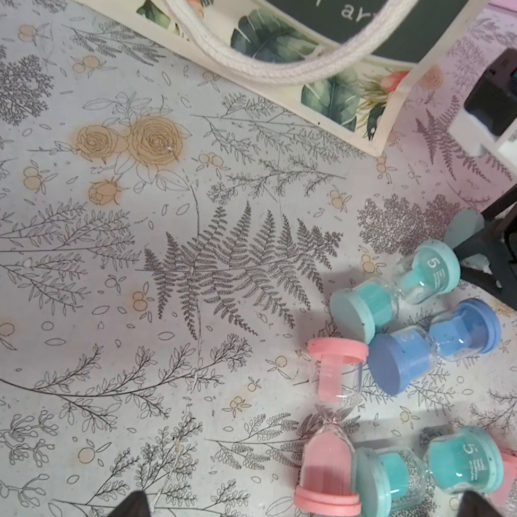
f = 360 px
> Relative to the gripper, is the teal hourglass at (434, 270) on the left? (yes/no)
No
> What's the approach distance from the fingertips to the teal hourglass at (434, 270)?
183 millimeters
